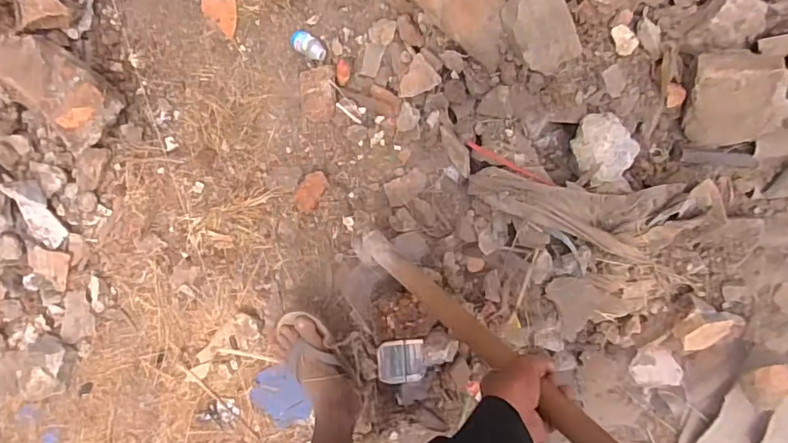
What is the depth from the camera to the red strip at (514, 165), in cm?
87.6
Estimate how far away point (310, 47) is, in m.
1.050
